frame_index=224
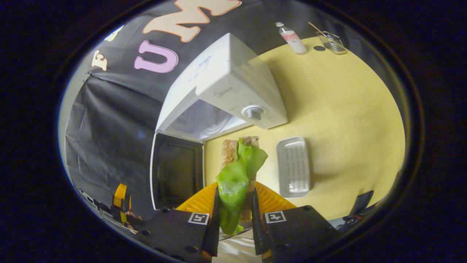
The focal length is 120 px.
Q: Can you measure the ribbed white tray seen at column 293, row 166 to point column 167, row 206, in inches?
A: 19.1
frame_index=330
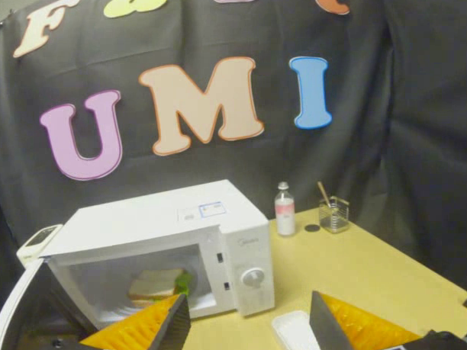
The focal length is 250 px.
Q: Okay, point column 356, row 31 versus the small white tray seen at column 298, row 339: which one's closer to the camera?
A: small white tray seen at column 298, row 339
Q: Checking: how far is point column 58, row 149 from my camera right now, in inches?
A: 26.0
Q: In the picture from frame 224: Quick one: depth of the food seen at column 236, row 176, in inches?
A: 4.0
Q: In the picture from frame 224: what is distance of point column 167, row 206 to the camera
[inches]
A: 13.0
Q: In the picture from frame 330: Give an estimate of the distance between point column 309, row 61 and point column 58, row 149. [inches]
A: 35.8
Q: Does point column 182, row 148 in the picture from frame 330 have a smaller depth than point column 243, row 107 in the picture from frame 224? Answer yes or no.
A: no
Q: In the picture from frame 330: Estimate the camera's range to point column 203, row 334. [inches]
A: 15.6
